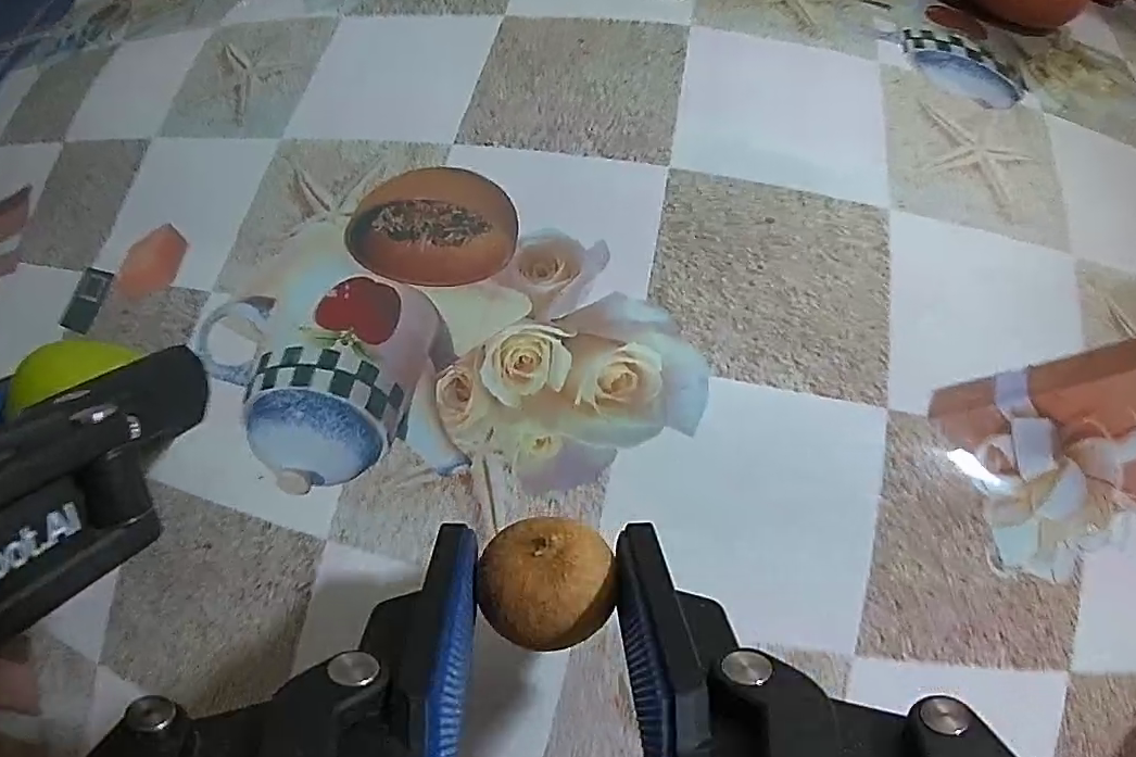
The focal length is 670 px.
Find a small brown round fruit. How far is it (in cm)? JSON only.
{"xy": [544, 575], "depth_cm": 10.9}
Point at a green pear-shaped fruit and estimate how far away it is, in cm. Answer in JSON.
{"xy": [50, 368], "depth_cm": 13.1}
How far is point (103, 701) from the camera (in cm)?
15.1
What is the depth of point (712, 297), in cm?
17.0
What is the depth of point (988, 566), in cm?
13.4
